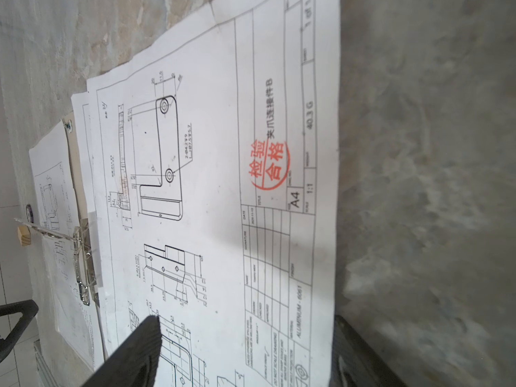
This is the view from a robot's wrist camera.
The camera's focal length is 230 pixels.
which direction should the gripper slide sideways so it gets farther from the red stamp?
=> left
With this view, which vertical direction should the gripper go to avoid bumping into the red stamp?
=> down
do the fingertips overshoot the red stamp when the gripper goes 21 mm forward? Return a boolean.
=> False
